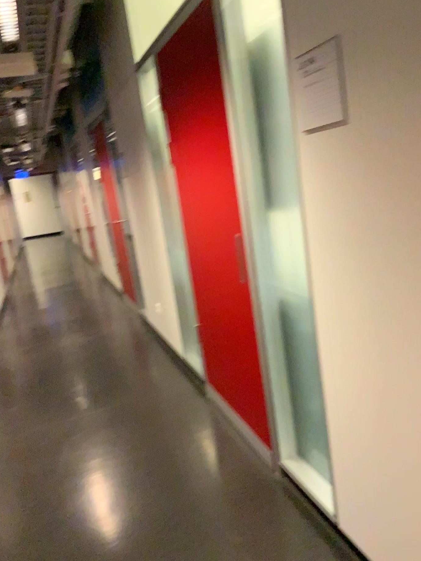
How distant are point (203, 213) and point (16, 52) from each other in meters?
1.48

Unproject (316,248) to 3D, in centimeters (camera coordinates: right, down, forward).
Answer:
(35, -11, 161)

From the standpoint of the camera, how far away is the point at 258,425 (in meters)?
2.54

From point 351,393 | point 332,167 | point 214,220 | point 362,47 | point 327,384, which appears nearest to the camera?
point 362,47

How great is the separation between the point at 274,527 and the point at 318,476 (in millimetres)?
263

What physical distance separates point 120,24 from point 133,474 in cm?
294

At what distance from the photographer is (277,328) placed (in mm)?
2139

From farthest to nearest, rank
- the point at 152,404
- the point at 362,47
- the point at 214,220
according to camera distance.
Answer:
1. the point at 152,404
2. the point at 214,220
3. the point at 362,47

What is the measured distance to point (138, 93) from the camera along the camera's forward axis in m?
3.52

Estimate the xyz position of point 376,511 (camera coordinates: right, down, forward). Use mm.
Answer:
(530, 737, 1586)

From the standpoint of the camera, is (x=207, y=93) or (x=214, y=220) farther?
(x=214, y=220)

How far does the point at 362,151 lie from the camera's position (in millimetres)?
1254

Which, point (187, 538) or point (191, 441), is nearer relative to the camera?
point (187, 538)

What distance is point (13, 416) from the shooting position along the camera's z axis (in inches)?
129

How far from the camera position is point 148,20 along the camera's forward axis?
3328mm

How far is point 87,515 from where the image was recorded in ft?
7.22

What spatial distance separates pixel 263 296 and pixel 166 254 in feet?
5.97

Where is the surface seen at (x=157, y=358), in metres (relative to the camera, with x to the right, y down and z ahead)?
(-0.44, 0.64, 4.02)

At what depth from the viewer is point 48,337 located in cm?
492

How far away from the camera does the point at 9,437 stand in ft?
9.90

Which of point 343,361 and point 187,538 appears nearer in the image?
point 343,361

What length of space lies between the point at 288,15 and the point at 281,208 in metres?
0.71

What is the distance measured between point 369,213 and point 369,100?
0.28 meters
